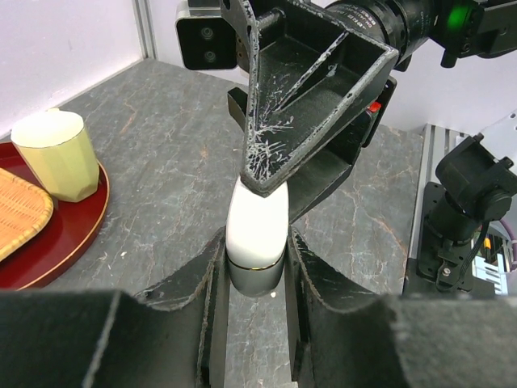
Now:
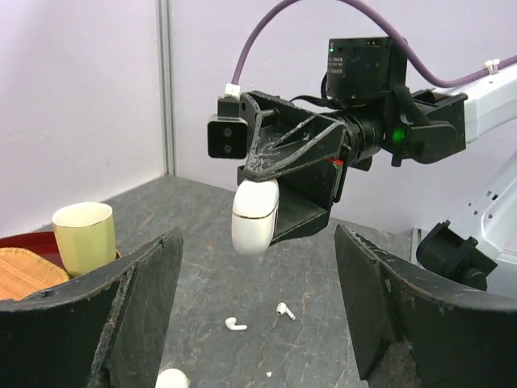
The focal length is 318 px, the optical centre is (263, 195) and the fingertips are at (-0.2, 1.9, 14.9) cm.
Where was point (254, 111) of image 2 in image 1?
[245, 20]
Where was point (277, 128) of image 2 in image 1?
[284, 46]
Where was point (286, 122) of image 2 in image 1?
[297, 34]
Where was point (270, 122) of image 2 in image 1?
[272, 37]
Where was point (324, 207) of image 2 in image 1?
[347, 161]
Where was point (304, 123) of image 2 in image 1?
[330, 51]
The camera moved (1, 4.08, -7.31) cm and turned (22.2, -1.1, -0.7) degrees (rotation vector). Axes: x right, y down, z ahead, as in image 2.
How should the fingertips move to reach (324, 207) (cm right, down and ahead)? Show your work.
Match in image 1: (347, 161)
Lens distortion: small
Corrected for the turn = (347, 161) rotated by (-22.2, 1.1, 0.7) degrees = (356, 288)
Parallax in y = 288 - 207 = 81 px
Pixels from centre = 288 - 195 = 93 px
Depth = (focal length * move down - pixels from centre * move ahead) / parallax = (318 * 4.08 - 93 * (-7.31)) / 81 = (1297.44 - (-679.83)) / 81 = 1977.27 / 81 = 24.4 cm
Right of the camera = (x - centre x) * depth / focal length = (324 - 263) * 24.4 / 318 = 4.7 cm
Down from the camera = (y - centre y) * depth / focal length = (207 - 195) * 24.4 / 318 = 0.9 cm
From the fingertips = (right, down, depth) - fingertips = (4.7, 0.9, 24.4) - (-0.2, 1.9, 14.9) = (4.9, -1.0, 9.5) cm
Would the fingertips close on that exact spot? no
